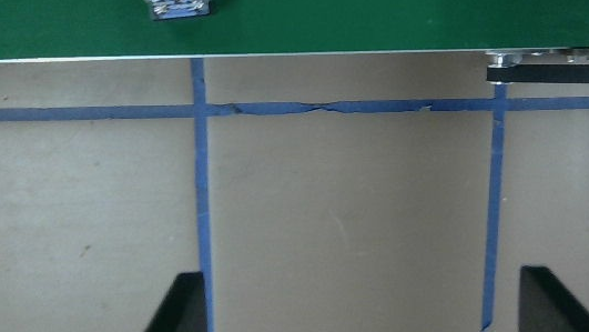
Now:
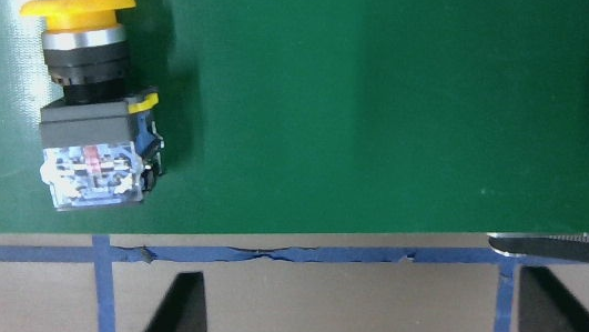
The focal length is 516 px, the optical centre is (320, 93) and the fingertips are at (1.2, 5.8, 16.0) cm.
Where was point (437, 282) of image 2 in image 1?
[448, 126]
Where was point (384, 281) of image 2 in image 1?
[409, 126]
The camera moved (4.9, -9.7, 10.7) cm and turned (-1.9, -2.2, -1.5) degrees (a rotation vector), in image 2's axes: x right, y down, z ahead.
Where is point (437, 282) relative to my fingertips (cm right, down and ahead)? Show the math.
In image 1: (448, 126)
Lens distortion: small
Corrected for the turn = (448, 126) rotated by (1.9, 2.2, 1.5) degrees = (468, 113)
Shift in y = 113 − 282 = -169 px
Pixels from centre = 113 − 93 = 20 px
Depth = (focal length × move down − pixels from centre × move ahead) / shift = (516 × (-9.7) − 20 × 10.7) / (-169) = (-5005.2 − 214) / (-169) = -5219.2 / (-169) = 30.9 cm
Right of the camera = (x − centre x) × depth / focal length = (437 − 320) × 30.9 / 516 = 7.0 cm
Down from the camera = (y − centre y) × depth / focal length = (282 − 93) × 30.9 / 516 = 11.3 cm
Offset = (right, down, depth) − fingertips = (7.0, 11.3, 30.9) − (1.2, 5.8, 16.0) = (5.8, 5.5, 14.9) cm
If I closed now, would that point be between the fingertips? no
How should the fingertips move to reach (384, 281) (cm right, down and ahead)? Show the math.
In image 1: (409, 126)
Lens distortion: small
Corrected for the turn = (409, 126) rotated by (1.9, 2.2, 1.5) degrees = (429, 112)
Shift in y = 112 − 281 = -169 px
Pixels from centre = 112 − 93 = 19 px
Depth = (focal length × move down − pixels from centre × move ahead) / shift = (516 × (-9.7) − 19 × 10.7) / (-169) = (-5005.2 − 203.3) / (-169) = -5208.5 / (-169) = 30.8 cm
Right of the camera = (x − centre x) × depth / focal length = (384 − 320) × 30.8 / 516 = 3.8 cm
Down from the camera = (y − centre y) × depth / focal length = (281 − 93) × 30.8 / 516 = 11.2 cm
Offset = (right, down, depth) − fingertips = (3.8, 11.2, 30.8) − (1.2, 5.8, 16.0) = (2.6, 5.4, 14.8) cm
If I closed now, would that point be between the fingertips? no
